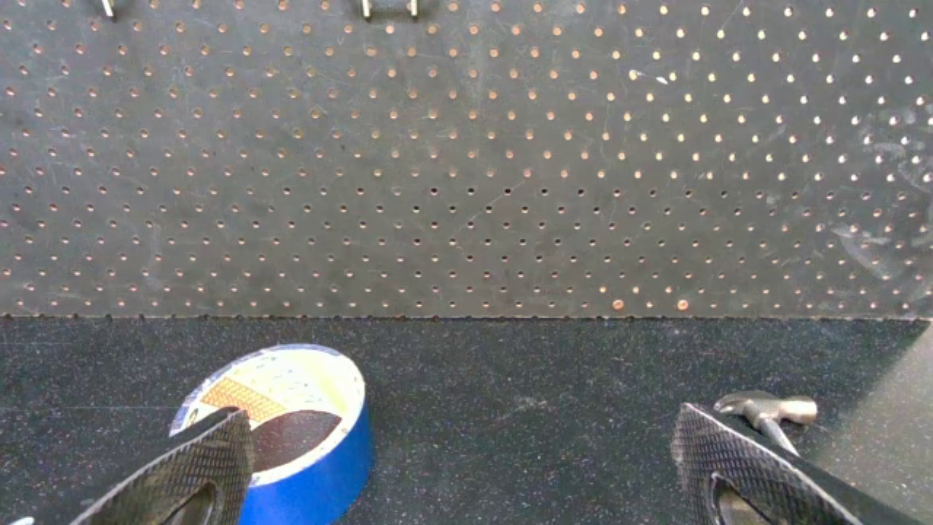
what depth is the tape at pixel (285,416) at
I need it in centimeters.
Answer: About 29 cm.
Shift needed to aim at the tape at pixel (285,416), excluding any forward motion, in centimeters?
Answer: Shift 11 cm to the left and 14 cm down.
